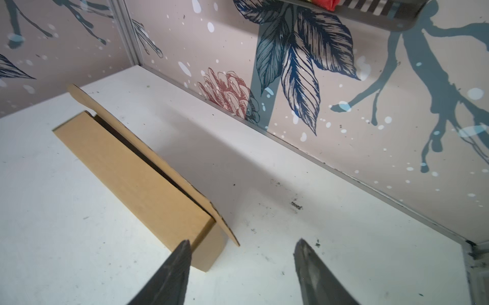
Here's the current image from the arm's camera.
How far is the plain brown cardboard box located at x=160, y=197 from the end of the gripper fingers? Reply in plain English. The plain brown cardboard box is 15.0 centimeters away.
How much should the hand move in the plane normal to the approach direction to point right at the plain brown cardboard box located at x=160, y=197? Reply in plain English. Shift 9.8 centimeters to the left and 5.4 centimeters down.
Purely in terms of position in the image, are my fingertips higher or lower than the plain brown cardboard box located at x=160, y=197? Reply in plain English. The fingertips are lower in the image.
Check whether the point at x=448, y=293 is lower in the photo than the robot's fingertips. Yes.
